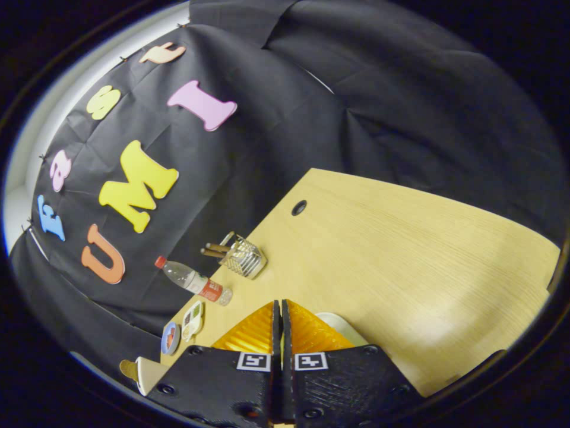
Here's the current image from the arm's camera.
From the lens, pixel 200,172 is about 69.7 cm away.
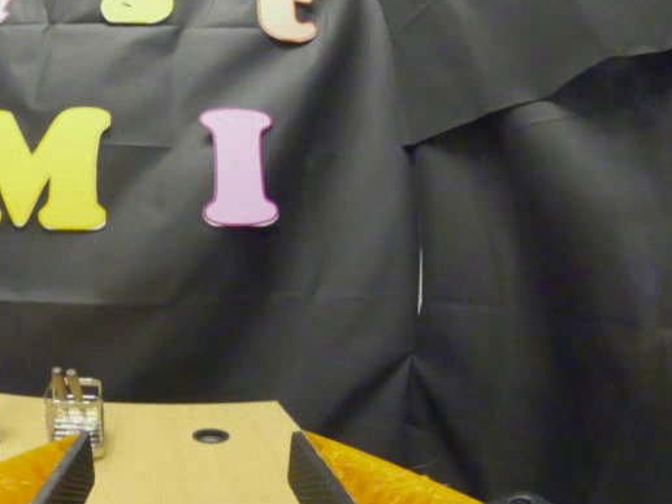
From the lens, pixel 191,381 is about 84.0 cm away.
